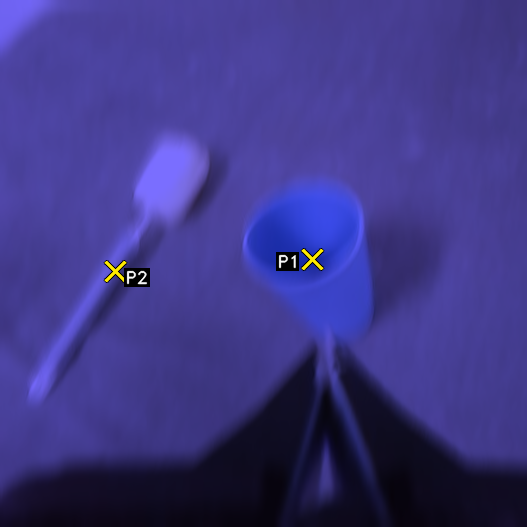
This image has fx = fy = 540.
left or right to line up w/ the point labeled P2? Left.
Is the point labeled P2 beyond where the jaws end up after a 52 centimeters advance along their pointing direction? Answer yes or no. No.
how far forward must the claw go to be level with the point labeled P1 27 centimeters.
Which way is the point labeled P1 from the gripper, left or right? Left.
